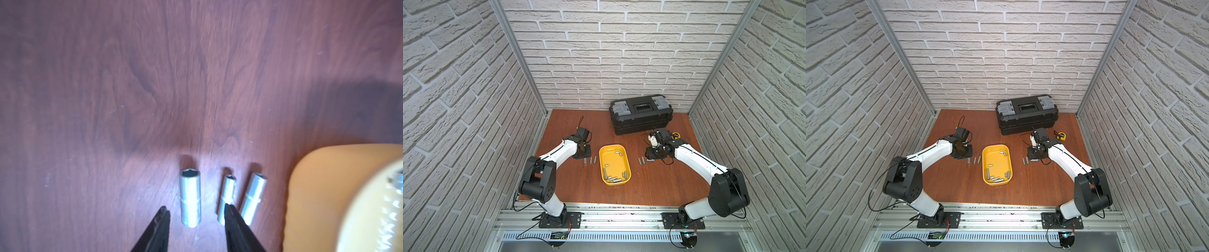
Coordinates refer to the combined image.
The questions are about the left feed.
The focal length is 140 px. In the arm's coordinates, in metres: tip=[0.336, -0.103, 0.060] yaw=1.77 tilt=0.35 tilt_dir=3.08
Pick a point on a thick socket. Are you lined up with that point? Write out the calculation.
Thick socket: pixel (189, 196)
Going straight down, the gripper lands at: (196, 183)
Error right in the picture ≈ -0.006 m
Error up in the picture ≈ -0.011 m
Picture right, in the arm's axes = (cos(yaw), sin(yaw)) = (cos(1.77), sin(1.77)) = (-0.198, 0.980)
Picture up, in the arm's axes = (-sin(yaw), cos(yaw)) = (-0.980, -0.198)
Move = error right × picture right + error up × picture up = -0.006 × (-0.198, 0.980) + (-0.011) × (-0.980, -0.198) = (0.012, -0.004) m
Target = tip + move = (0.336, -0.103) + (0.012, -0.004) = (0.348, -0.107) m
Distance to move = √(0.012² + (-0.004)²) = 0.013 m
Lined up (within 0.02 m)? 0.013 < 0.02, so yes
